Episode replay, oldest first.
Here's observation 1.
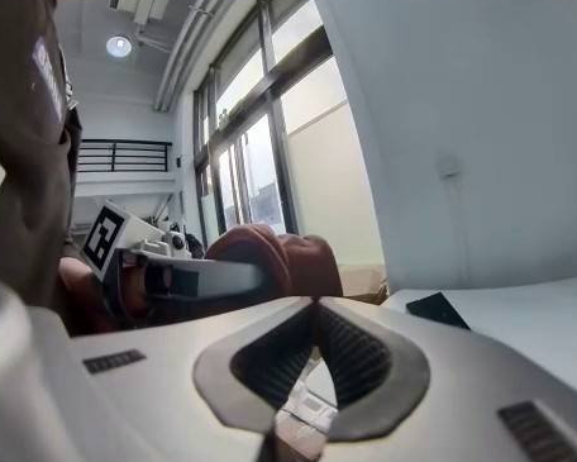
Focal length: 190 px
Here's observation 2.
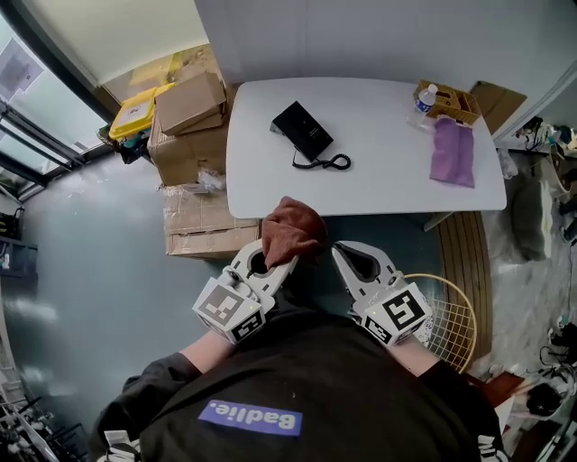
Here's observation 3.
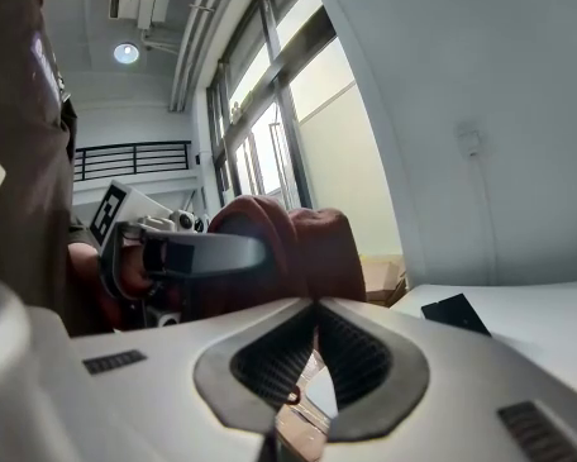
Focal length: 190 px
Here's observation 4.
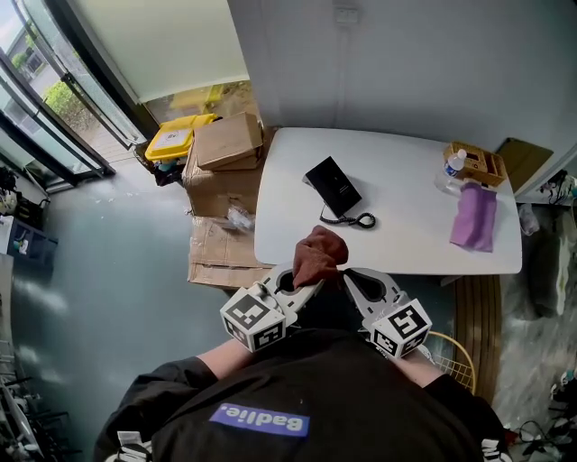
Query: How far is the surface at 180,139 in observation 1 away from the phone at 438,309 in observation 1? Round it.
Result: roughly 4.1 meters
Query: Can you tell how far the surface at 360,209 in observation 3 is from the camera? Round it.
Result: roughly 1.2 meters
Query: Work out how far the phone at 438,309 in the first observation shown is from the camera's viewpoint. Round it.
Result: roughly 0.4 meters
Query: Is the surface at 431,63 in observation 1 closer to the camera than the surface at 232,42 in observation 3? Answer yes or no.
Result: yes
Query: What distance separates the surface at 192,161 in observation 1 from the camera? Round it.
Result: roughly 3.2 meters
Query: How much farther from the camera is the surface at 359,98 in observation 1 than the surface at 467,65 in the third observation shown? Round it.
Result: 0.4 meters
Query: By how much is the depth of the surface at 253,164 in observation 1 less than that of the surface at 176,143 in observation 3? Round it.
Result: 1.7 meters
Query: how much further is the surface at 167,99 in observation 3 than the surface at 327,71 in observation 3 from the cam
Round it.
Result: roughly 2.2 meters
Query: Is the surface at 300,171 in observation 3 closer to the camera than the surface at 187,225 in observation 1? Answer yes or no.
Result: yes
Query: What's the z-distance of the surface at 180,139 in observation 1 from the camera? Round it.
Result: roughly 3.2 meters
